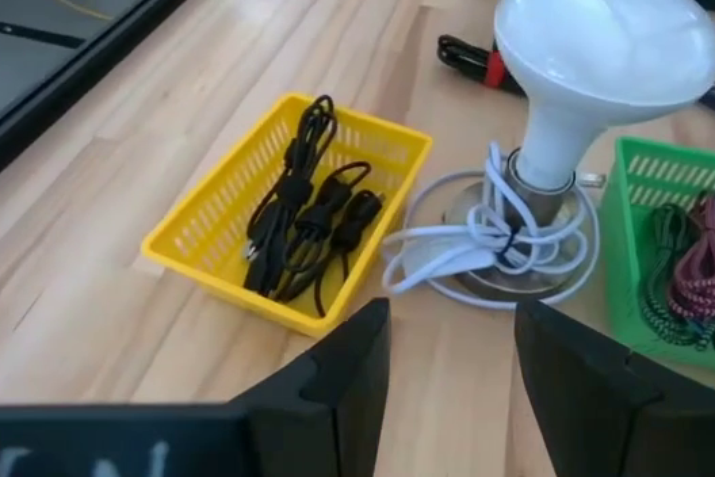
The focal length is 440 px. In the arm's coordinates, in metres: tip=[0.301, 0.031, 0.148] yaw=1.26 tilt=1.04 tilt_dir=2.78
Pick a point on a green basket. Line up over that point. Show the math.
Green basket: pixel (664, 172)
Going straight down, the gripper lands at: (415, 469)
Error right in the image ≈ 0.181 m
Error up in the image ≈ 0.191 m
Image right, in the arm's axes = (cos(yaw), sin(yaw)) = (cos(1.26), sin(1.26)) = (0.306, 0.952)
Image up, in the arm's axes = (-sin(yaw), cos(yaw)) = (-0.952, 0.306)
Move = error right * image right + error up * image up = 0.181 * (0.306, 0.952) + 0.191 * (-0.952, 0.306) = (-0.126, 0.231) m
New position = tip + move = (0.301, 0.031) + (-0.126, 0.231) = (0.175, 0.262) m
Length of the move = sqrt((-0.126)^2 + 0.231^2) = 0.263 m
Lined up already (within 0.02 m)? 0.263 >= 0.02, so no
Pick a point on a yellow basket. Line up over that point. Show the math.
Yellow basket: pixel (198, 239)
Going straight down, the gripper lands at: (415, 469)
Error right in the image ≈ -0.132 m
Error up in the image ≈ 0.112 m
Image right, in the arm's axes = (cos(yaw), sin(yaw)) = (cos(1.26), sin(1.26)) = (0.306, 0.952)
Image up, in the arm's axes = (-sin(yaw), cos(yaw)) = (-0.952, 0.306)
Move = error right * image right + error up * image up = -0.132 * (0.306, 0.952) + 0.112 * (-0.952, 0.306) = (-0.147, -0.091) m
New position = tip + move = (0.301, 0.031) + (-0.147, -0.091) = (0.154, -0.060) m
Length of the move = sqrt((-0.147)^2 + (-0.091)^2) = 0.173 m
Lined up already (within 0.02 m)? 0.173 >= 0.02, so no
